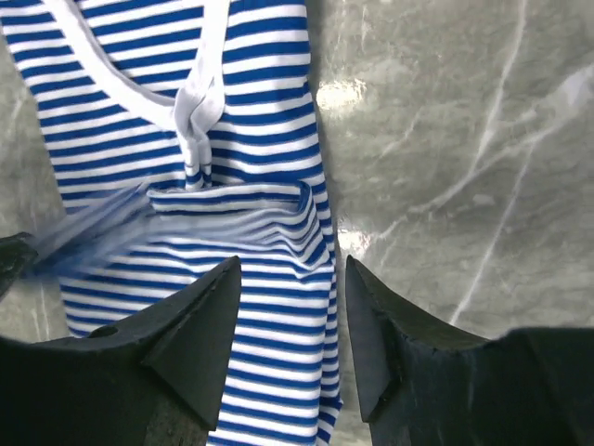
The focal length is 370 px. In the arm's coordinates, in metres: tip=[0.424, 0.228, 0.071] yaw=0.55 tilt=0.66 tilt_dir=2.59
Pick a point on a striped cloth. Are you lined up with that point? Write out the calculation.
Striped cloth: at (254, 202)
Spot straight below the gripper: (323, 232)
Offset right in the picture ≈ -0.034 m
Offset up in the picture ≈ 0.016 m
Picture right, in the arm's axes = (cos(yaw), sin(yaw)) = (cos(0.55), sin(0.55)) = (0.853, 0.523)
Picture up, in the arm's axes = (-sin(yaw), cos(yaw)) = (-0.523, 0.853)
Move = offset right × picture right + offset up × picture up = -0.034 × (0.853, 0.523) + 0.016 × (-0.523, 0.853) = (-0.037, -0.004) m
New position = tip + move = (0.424, 0.228) + (-0.037, -0.004) = (0.387, 0.224) m
Distance to move = √((-0.037)² + (-0.004)²) = 0.037 m
Lined up (within 0.02 m)? 0.037 ≥ 0.02, so no
